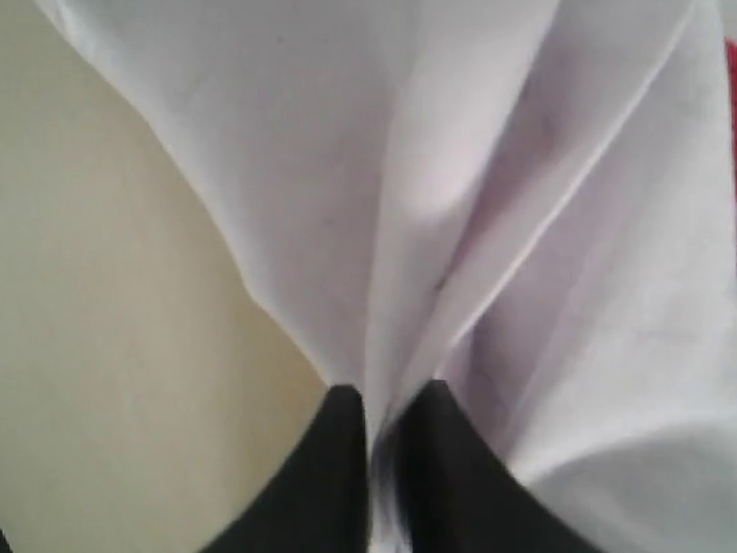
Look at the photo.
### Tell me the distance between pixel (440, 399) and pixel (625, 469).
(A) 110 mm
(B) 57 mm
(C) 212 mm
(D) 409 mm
(B)

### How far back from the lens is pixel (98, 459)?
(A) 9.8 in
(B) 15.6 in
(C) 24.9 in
(A)

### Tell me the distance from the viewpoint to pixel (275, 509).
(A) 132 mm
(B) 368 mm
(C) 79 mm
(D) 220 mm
(C)

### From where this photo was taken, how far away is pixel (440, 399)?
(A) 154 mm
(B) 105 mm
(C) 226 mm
(B)

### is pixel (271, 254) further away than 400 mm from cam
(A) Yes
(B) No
(B)

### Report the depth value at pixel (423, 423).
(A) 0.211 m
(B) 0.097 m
(B)

